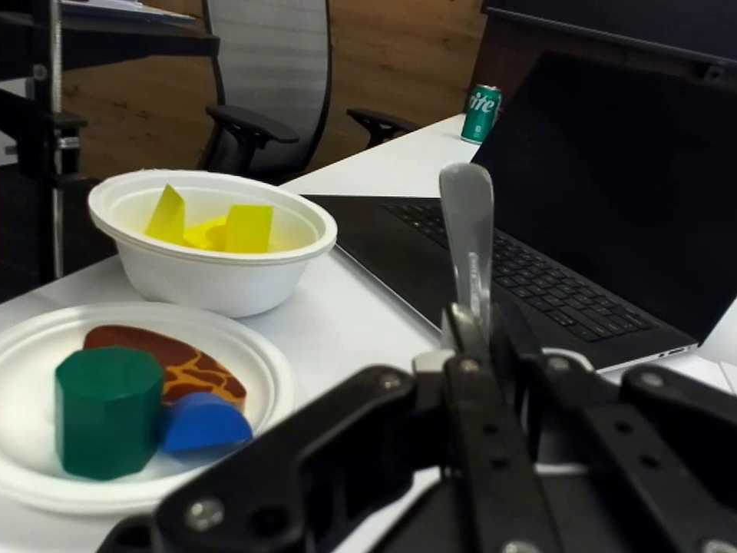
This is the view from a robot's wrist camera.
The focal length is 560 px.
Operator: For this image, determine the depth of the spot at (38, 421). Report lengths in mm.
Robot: 247 mm.
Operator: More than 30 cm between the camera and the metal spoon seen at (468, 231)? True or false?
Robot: False.
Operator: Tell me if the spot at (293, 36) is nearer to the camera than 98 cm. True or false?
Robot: False.
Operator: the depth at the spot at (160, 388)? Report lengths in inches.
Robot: 9.2 in.
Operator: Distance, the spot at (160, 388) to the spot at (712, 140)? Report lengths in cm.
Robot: 52.9 cm.
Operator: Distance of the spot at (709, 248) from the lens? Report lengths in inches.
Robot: 19.5 in.
